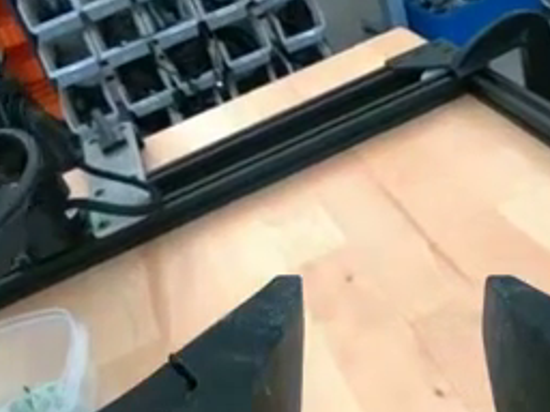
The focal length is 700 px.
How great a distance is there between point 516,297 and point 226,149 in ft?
1.696

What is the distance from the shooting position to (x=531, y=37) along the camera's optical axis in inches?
22.59

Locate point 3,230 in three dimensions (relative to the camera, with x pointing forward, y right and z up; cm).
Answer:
(34.0, -12.8, -1.1)

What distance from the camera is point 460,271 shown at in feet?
1.383

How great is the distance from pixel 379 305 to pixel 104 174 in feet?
0.982

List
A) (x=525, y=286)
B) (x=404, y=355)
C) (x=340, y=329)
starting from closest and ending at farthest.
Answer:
(x=525, y=286) < (x=404, y=355) < (x=340, y=329)

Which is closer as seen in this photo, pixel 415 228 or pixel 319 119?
pixel 415 228

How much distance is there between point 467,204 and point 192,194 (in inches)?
8.67

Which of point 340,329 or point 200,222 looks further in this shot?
point 200,222

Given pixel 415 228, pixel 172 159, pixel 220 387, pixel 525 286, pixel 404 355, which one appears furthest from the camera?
pixel 172 159

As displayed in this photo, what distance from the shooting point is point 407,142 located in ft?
1.830

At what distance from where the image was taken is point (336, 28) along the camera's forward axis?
2.870m

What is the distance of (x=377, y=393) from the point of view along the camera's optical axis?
14.65 inches

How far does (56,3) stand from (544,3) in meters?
1.725

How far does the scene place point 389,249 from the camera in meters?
0.461

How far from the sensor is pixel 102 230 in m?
0.568

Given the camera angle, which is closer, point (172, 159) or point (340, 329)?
point (340, 329)

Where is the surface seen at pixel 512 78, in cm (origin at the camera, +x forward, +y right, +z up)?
(58.4, 20.5, 11.0)

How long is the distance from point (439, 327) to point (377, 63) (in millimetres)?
357

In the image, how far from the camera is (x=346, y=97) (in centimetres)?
60.8

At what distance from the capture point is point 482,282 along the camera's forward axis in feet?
1.343

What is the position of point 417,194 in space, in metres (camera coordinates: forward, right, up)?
(0.498, 0.104, 0.009)
